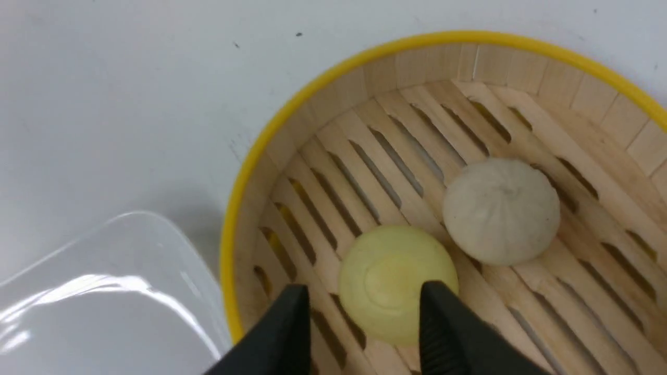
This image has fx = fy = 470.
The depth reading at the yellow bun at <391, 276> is 20.6 centimeters.
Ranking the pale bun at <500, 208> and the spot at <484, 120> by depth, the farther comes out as the spot at <484, 120>.
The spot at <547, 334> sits 20.9 centimeters from the camera.
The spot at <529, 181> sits 21.1 centimeters from the camera.
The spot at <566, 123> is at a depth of 24.5 centimeters.
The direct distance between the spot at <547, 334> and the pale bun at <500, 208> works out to 5.9 centimeters.
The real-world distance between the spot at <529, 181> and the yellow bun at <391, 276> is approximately 7.5 centimeters.
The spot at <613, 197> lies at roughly 22.5 centimeters from the camera.
